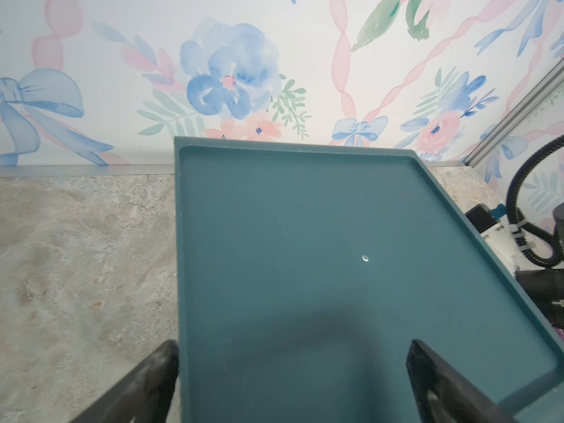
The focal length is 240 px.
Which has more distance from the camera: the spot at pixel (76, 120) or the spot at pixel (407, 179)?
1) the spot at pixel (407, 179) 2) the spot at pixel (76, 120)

2) the spot at pixel (76, 120)

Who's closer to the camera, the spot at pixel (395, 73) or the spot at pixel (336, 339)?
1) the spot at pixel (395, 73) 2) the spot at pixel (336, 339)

2) the spot at pixel (336, 339)

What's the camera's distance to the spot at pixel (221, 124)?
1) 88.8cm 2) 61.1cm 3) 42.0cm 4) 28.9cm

3) 42.0cm

